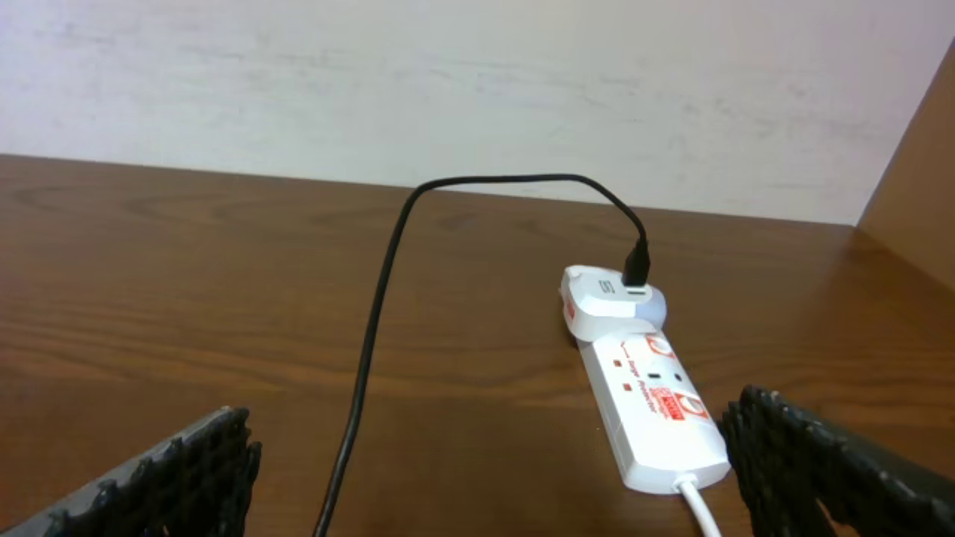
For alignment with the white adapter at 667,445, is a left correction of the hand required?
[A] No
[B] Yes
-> A
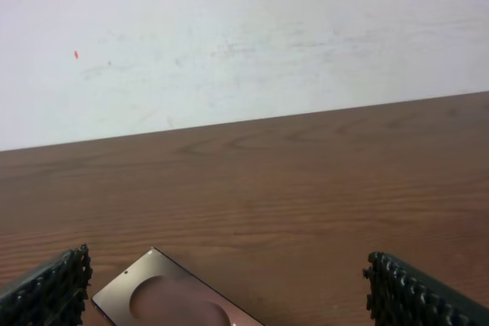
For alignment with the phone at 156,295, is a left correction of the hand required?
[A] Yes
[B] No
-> A
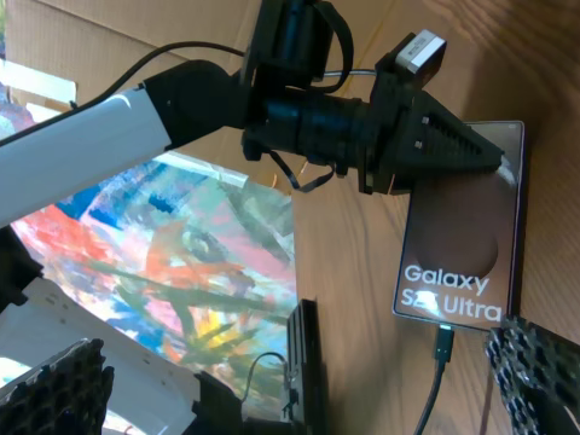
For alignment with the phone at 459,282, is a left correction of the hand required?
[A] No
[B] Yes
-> A
